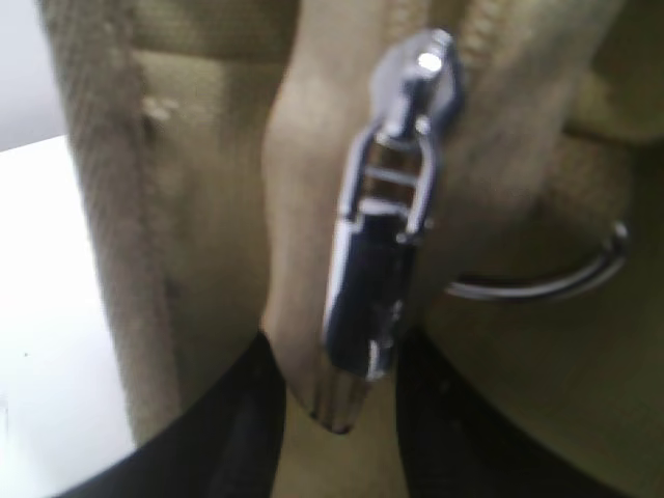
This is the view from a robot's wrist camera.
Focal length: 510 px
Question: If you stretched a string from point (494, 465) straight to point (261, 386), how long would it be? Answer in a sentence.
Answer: distance from point (494, 465) to point (261, 386) is roughly 42 mm

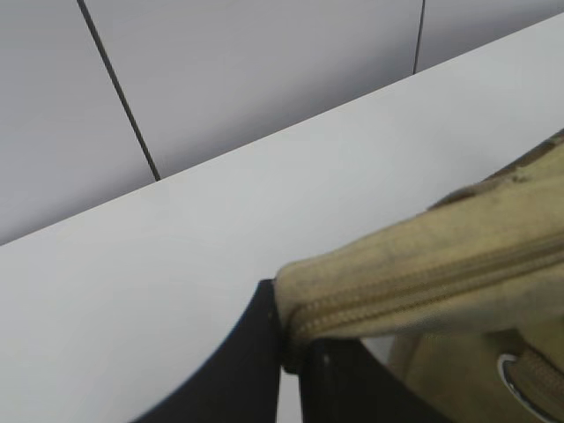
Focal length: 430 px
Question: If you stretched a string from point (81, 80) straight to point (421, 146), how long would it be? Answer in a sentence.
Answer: distance from point (81, 80) to point (421, 146) is roughly 318 mm

